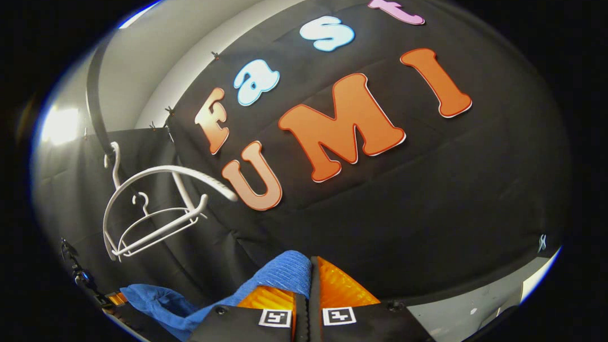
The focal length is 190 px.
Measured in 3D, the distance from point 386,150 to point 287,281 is 61.6 centimetres.
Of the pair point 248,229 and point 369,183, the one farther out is point 248,229.
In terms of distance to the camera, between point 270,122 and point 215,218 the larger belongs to point 215,218.
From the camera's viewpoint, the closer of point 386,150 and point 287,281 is point 287,281.
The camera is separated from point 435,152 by 53.4 centimetres.
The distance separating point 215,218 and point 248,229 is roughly 24.6 centimetres.
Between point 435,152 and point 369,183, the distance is 29.3 centimetres.
